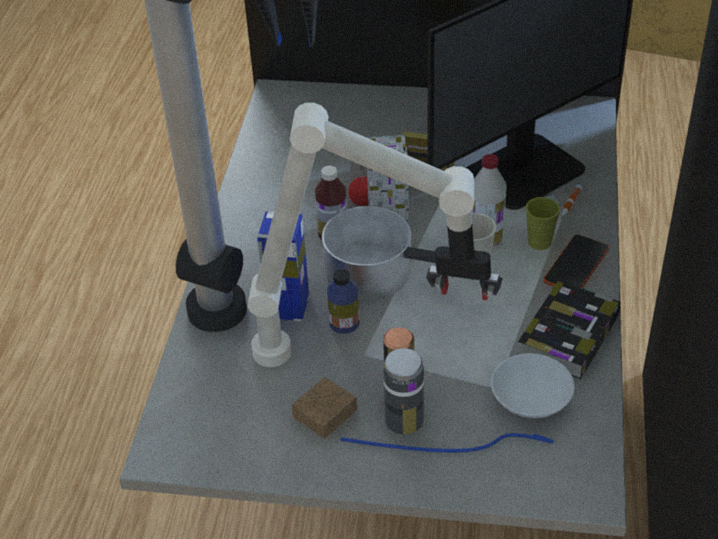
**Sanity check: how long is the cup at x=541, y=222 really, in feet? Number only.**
0.3

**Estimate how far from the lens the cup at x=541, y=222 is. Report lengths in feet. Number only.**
7.7

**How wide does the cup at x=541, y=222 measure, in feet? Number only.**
0.2

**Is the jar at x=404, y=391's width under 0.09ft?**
No

